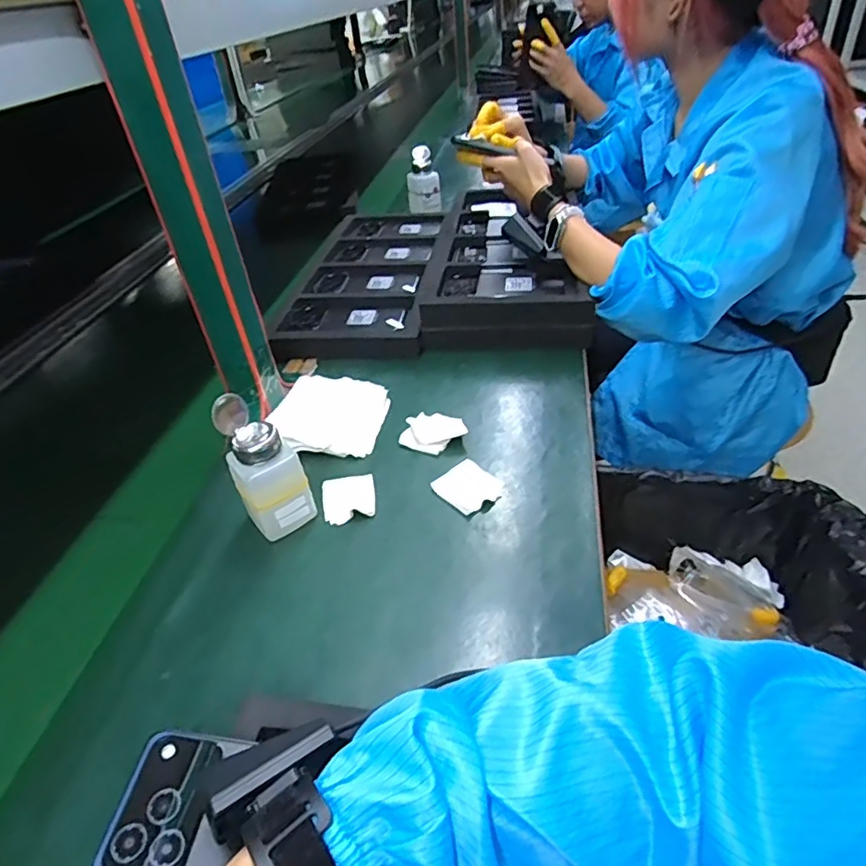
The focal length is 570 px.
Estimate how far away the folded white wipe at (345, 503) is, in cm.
55.0
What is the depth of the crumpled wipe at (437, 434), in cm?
60.9
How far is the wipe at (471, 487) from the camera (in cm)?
54.9
